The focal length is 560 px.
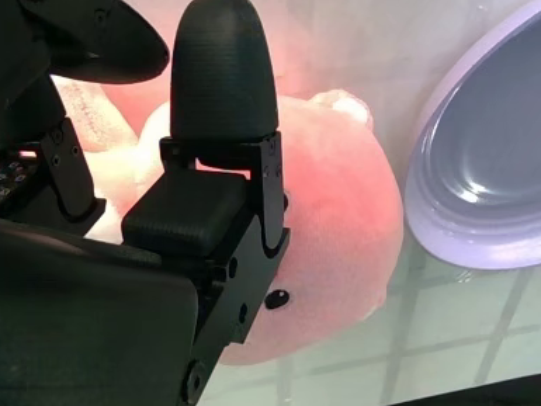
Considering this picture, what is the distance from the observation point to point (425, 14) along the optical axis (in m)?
0.258

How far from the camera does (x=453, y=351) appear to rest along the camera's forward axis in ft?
1.566

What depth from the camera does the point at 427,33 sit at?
0.871ft

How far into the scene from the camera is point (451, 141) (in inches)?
11.91

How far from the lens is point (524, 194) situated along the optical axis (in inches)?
13.58

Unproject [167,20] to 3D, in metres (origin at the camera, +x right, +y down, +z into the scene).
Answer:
(-0.043, -0.077, 0.224)

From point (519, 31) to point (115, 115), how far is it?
17.5cm

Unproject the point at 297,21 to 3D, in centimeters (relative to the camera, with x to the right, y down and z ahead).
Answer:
(1.2, -8.0, 24.2)

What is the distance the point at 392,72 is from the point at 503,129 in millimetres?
77

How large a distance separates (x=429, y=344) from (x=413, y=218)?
190 millimetres

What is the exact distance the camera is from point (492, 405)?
0.865m

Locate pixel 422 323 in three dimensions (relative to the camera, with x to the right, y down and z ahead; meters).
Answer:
(0.112, 0.090, 0.437)

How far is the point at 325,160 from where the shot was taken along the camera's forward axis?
0.205 m

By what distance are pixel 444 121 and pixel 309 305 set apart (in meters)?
0.124

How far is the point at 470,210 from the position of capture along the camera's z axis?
1.103 ft

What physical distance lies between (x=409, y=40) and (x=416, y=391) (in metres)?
0.345

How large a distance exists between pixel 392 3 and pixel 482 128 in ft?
0.305

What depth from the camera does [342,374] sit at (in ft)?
1.499
